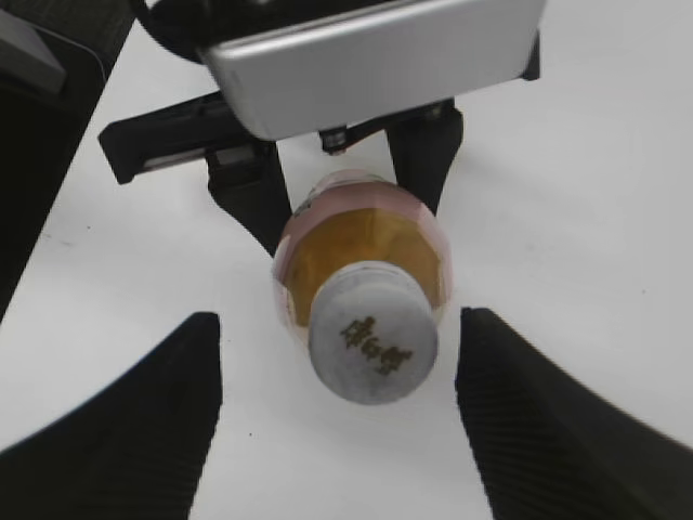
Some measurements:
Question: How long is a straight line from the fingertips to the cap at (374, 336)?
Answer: 0.3 inches

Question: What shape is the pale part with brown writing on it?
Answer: Round, like a disc

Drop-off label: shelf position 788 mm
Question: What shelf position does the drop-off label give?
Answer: 788 mm

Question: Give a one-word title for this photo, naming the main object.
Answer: Bottle

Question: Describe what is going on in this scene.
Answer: A bottle with a pale cap and amber contents is seen from its cap end, in front of a plain white surface. Black parts and a grey block are above it, and two dark, blurry fingers reach in from the bottom corners.

